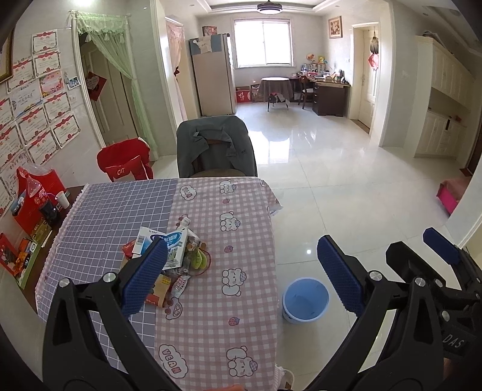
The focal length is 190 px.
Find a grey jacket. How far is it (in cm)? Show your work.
Position in the image: (215, 147)
Edge pixels: (176, 147), (252, 145)
Span in pixels = √((252 - 176)² + (147 - 145)²) = 76 px
True span ≈ 53.3 cm
Distance from the camera = focal length · true span / span in pixels = 190 · 53.3 / 76 = 133.2 cm
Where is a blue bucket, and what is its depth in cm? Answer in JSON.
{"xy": [304, 299], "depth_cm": 89.5}
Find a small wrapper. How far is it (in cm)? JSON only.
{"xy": [181, 283], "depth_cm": 41.8}
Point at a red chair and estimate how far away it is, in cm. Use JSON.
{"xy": [125, 164], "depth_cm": 108.0}
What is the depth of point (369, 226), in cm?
128.1
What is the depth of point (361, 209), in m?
1.435
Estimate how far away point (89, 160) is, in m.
1.175
